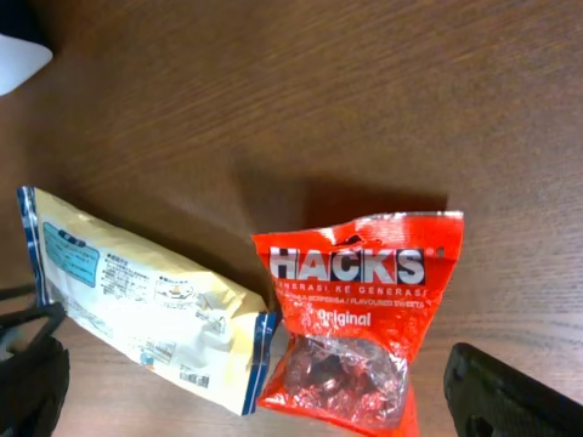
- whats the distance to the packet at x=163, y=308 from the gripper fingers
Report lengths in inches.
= 8.6
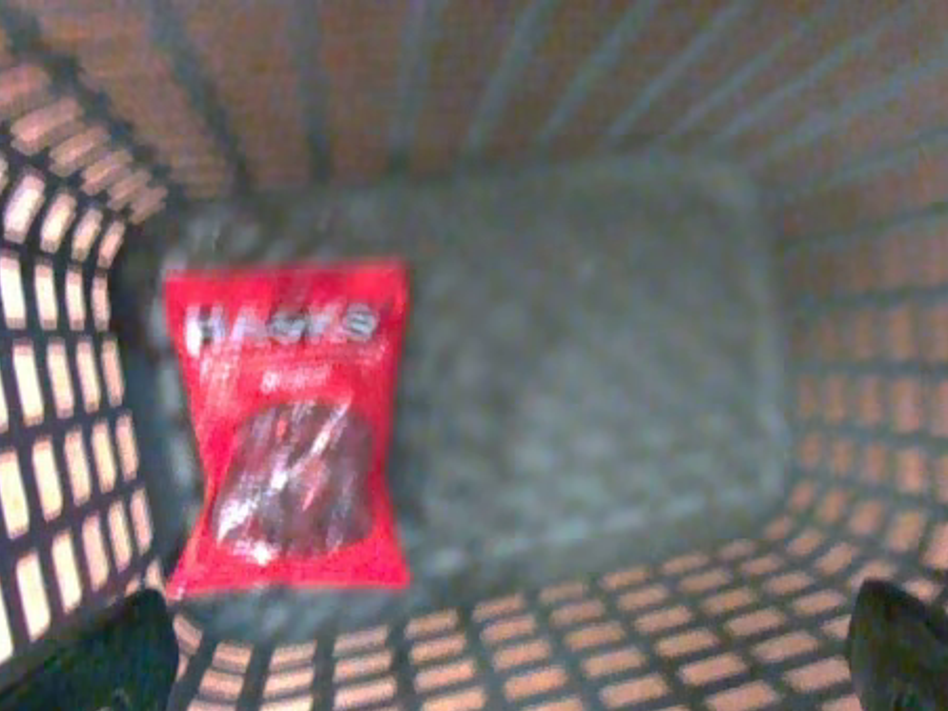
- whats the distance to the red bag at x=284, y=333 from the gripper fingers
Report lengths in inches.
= 10.2
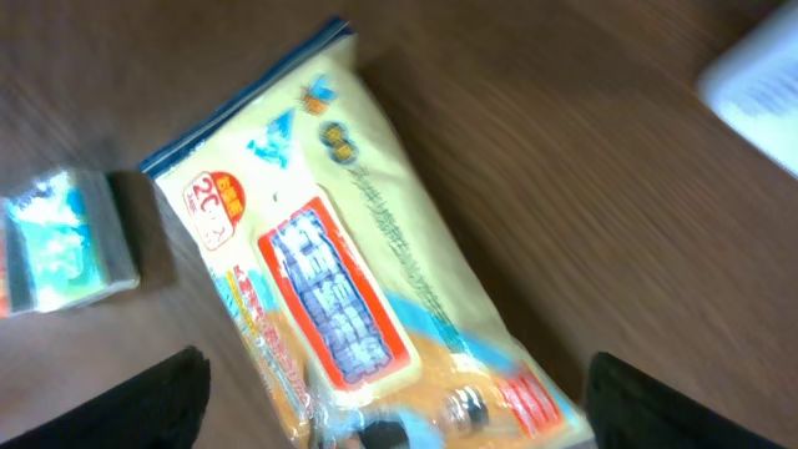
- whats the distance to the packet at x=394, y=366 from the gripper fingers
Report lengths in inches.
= 3.4
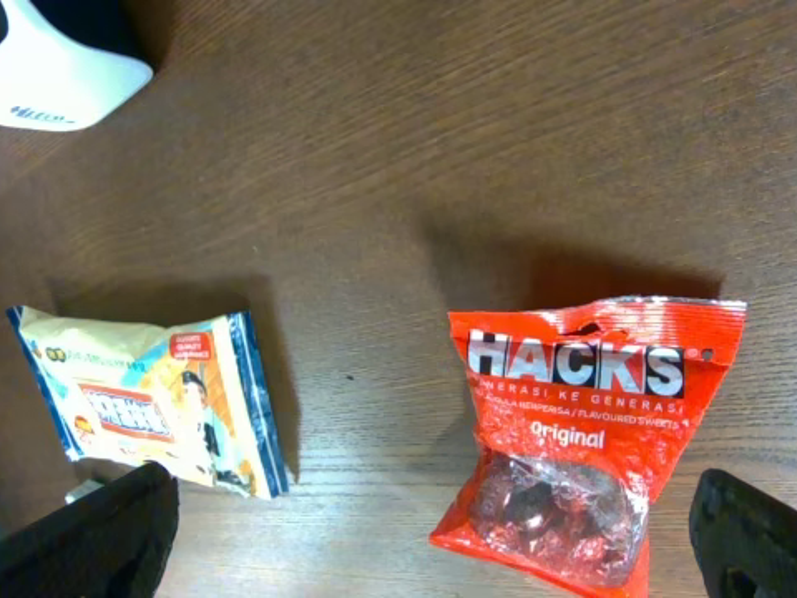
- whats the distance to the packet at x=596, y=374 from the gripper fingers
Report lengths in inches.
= 5.1
